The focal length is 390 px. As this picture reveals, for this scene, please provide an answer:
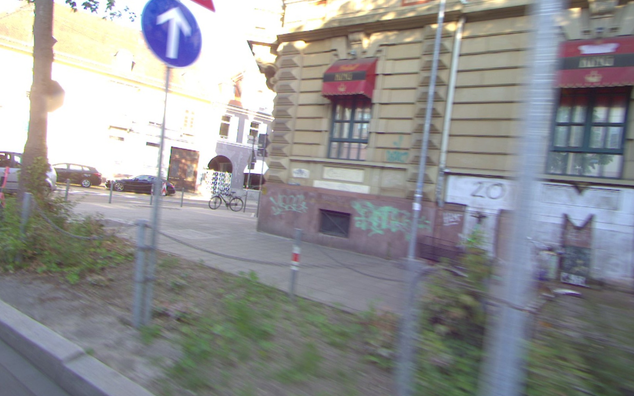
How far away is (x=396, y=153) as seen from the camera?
8397 millimetres

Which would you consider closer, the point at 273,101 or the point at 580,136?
the point at 580,136

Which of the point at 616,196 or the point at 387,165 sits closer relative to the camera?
the point at 616,196

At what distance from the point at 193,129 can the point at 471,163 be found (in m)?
31.3

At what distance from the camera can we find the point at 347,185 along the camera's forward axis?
8.98m

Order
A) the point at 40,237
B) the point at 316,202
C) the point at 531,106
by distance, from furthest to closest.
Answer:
the point at 316,202 > the point at 40,237 > the point at 531,106

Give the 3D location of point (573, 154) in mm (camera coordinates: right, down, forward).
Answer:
(4531, -736, 6569)

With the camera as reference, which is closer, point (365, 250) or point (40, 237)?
point (40, 237)

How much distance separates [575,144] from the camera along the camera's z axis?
21.5ft

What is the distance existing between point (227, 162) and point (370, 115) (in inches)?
1321

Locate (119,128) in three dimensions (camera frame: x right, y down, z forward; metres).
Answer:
(-15.70, -5.35, 31.76)

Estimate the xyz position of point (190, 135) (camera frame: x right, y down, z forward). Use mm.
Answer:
(-11169, -5319, 34830)

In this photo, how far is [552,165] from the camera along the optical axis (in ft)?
5.94

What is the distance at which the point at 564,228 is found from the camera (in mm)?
6383

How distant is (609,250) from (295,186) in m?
6.61

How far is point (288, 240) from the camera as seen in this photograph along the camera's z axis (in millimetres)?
9246

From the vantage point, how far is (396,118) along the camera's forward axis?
847cm

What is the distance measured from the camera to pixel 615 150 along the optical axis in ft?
20.6

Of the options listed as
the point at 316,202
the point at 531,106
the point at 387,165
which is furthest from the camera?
the point at 316,202

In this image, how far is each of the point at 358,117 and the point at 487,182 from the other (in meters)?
3.29

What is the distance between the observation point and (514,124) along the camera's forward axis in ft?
23.3

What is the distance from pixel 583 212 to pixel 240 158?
33573 millimetres

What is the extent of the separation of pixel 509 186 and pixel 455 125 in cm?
159
